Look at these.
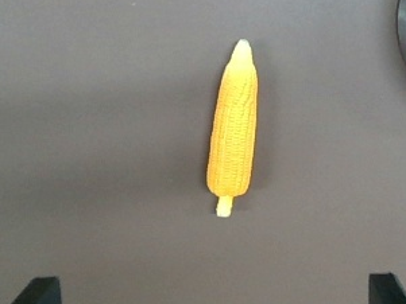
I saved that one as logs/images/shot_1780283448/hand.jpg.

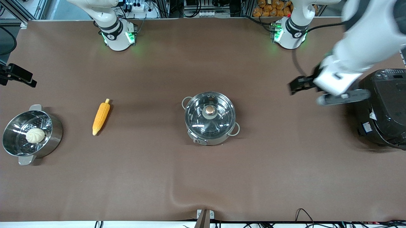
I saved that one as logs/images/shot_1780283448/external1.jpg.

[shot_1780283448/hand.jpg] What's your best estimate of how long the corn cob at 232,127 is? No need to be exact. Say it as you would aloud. Twenty-one centimetres.
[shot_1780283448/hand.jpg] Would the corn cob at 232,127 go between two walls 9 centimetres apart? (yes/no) Yes.
